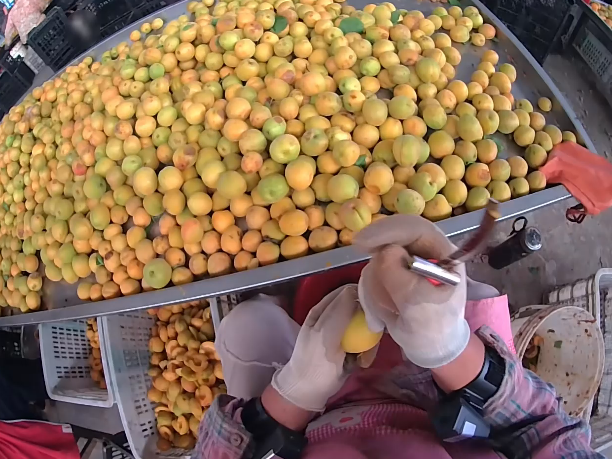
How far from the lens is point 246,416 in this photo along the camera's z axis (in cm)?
26.7

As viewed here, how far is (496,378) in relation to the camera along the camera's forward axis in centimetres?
20.3

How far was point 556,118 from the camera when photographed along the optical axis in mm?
499

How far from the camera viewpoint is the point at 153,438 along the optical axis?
0.615 meters

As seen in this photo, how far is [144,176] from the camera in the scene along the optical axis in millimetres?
502

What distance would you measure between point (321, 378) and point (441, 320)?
0.134 meters

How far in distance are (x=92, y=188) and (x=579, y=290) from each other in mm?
1240

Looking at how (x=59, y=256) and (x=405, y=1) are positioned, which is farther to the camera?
(x=405, y=1)

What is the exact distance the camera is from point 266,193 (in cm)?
46.2

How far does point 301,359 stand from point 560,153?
0.596 m

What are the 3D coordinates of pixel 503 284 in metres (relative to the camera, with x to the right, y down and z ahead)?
(0.611, 0.175, 0.785)

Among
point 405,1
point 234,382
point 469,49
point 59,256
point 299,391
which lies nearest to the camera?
point 299,391

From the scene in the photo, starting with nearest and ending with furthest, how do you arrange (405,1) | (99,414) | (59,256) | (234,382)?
(234,382)
(59,256)
(405,1)
(99,414)

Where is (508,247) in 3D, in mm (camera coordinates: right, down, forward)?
(549, 52, 689)

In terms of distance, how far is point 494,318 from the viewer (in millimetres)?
351

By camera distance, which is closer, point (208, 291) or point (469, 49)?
point (208, 291)

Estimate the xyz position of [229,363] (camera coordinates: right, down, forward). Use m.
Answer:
(-0.116, 0.201, 0.415)

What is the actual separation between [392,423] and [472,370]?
0.141 meters

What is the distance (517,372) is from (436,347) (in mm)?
127

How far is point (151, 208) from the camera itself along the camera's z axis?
0.537m

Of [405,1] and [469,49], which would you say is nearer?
[469,49]

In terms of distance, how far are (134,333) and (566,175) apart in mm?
1121

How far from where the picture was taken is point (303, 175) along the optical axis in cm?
46.1
